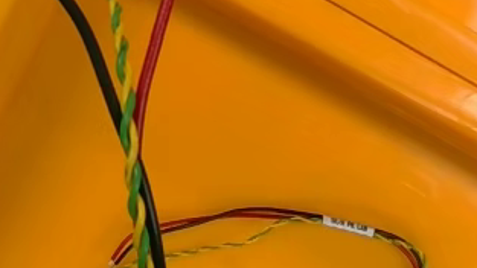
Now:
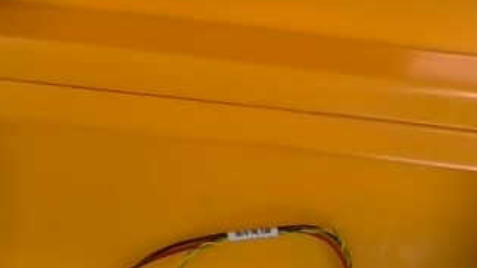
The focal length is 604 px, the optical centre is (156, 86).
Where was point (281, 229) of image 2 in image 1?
[377, 231]
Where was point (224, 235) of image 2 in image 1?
[320, 217]
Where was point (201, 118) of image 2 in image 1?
[416, 72]
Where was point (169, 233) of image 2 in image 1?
[265, 195]
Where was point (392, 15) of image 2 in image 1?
out of view
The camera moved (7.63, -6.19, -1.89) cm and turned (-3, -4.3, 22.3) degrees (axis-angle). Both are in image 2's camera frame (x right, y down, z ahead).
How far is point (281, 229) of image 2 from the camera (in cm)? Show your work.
Match in image 1: (377, 231)
Lens distortion: small
Without the rotation = (377, 231) rotated by (3, 4.3, -22.3) degrees = (461, 97)
Disparity in x = 461 - 281 = 180 px
Pixels from centre = 461 - 156 = 305 px
Depth = (focal length * move right - pixels from centre * move ahead) / disparity = (604 * 7.63 - 305 * (-1.89)) / 180 = (4608.52 - (-576.45)) / 180 = 5184.97 / 180 = 28.8 cm
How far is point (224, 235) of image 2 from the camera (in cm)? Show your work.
Match in image 1: (320, 217)
Lens distortion: small
Without the rotation = (320, 217) rotated by (3, 4.3, -22.3) degrees = (400, 106)
Disparity in x = 400 - 224 = 176 px
Pixels from centre = 400 - 156 = 244 px
Depth = (focal length * move right - pixels from centre * move ahead) / disparity = (604 * 7.63 - 244 * (-1.89)) / 176 = (4608.52 - (-461.16)) / 176 = 5069.68 / 176 = 28.8 cm
